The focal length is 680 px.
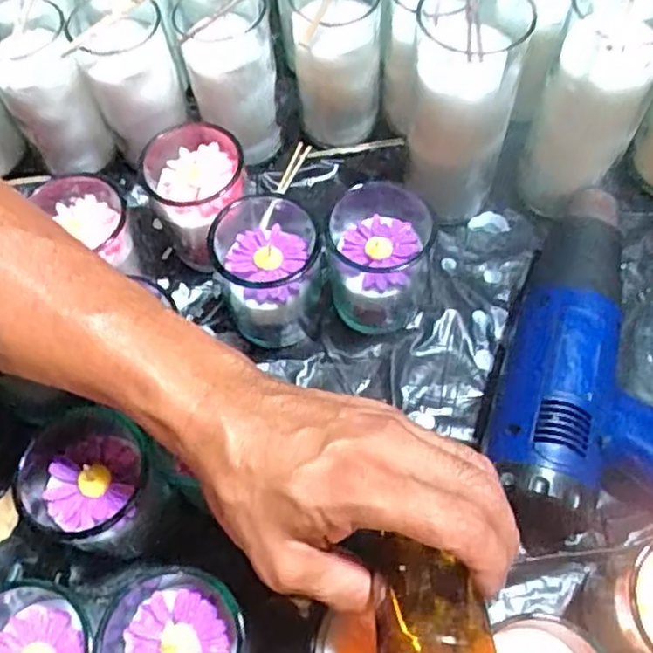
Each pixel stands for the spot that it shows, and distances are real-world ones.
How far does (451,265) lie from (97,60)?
11.72 inches

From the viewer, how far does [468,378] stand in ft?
1.62

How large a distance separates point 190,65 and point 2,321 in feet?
0.89

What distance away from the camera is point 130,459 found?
398 mm

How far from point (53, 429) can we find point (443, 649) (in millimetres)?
309

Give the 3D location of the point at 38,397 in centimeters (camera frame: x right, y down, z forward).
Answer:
(-18.5, 4.6, 43.9)

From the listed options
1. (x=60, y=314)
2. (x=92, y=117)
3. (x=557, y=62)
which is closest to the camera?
(x=60, y=314)

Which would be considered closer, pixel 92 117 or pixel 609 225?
pixel 609 225

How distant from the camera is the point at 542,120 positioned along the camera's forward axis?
0.51 metres

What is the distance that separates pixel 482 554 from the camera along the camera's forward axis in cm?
26.2

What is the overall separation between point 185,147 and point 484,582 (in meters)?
0.36

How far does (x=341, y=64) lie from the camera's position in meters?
0.52

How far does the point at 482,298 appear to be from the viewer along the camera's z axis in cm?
51.8

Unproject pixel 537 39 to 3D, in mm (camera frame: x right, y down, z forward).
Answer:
(165, -225, 534)

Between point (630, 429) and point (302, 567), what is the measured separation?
0.24m

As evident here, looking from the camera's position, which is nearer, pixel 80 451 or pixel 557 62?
pixel 80 451

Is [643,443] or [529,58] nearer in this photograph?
[643,443]

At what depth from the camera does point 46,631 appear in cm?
36.0

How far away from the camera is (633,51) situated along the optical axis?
1.368ft

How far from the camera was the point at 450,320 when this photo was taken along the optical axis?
50.6 cm

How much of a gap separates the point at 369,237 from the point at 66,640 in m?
0.30

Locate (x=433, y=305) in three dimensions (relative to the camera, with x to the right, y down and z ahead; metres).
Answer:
(0.080, -0.016, 0.512)

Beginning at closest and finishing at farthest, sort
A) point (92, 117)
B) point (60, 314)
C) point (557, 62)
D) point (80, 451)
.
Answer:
point (60, 314) → point (80, 451) → point (557, 62) → point (92, 117)
